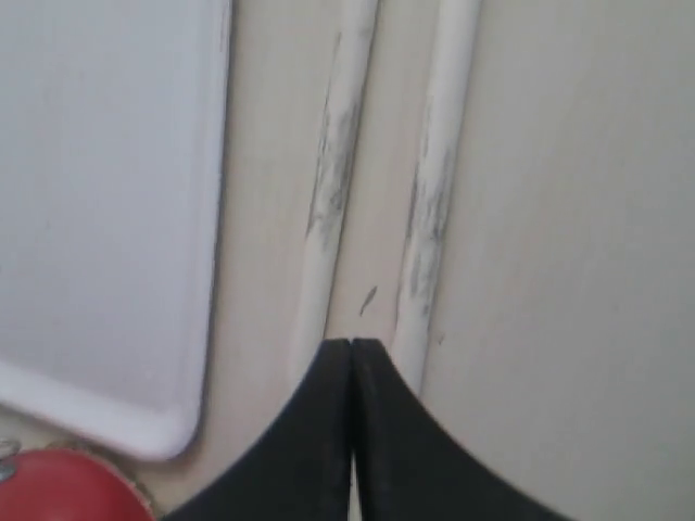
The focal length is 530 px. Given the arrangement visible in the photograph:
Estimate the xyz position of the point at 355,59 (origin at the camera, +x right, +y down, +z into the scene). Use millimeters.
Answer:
(4, -68, 204)

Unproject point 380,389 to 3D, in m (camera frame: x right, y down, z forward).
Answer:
(0.006, 0.026, 0.092)

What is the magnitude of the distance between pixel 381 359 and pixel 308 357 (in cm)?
13.1

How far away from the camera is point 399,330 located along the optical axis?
21.3 centimetres

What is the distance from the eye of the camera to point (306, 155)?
0.22m

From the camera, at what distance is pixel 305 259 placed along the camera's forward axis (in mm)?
223

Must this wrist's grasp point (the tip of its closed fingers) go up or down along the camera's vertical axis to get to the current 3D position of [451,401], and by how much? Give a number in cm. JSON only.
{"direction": "down", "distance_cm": 3.2}

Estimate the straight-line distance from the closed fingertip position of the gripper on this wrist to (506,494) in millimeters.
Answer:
59

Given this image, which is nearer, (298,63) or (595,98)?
(595,98)

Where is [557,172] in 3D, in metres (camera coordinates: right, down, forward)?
(0.073, -0.022, 0.186)

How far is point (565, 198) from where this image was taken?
18.6 centimetres

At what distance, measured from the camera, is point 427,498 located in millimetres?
62

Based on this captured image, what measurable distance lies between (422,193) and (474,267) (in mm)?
34

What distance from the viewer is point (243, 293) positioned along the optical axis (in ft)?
0.77

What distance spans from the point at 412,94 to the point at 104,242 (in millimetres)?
160

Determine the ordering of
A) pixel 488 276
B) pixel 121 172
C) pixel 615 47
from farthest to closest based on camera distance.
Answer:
pixel 121 172
pixel 488 276
pixel 615 47

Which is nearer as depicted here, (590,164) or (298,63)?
(590,164)

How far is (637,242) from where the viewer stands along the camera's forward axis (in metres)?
0.18

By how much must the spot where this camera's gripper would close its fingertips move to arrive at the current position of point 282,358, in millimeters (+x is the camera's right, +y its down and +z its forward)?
(-29, 21, 114)

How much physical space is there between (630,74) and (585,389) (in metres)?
0.11

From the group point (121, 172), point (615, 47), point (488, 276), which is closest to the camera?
point (615, 47)

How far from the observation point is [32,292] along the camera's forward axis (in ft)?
0.91

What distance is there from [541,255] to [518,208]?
1.8 cm

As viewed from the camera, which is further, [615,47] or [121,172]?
[121,172]

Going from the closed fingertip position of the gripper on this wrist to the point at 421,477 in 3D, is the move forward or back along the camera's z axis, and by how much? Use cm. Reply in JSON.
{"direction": "back", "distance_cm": 5.2}

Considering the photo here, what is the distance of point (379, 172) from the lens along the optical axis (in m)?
0.21

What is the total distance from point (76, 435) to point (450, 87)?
24.3 centimetres
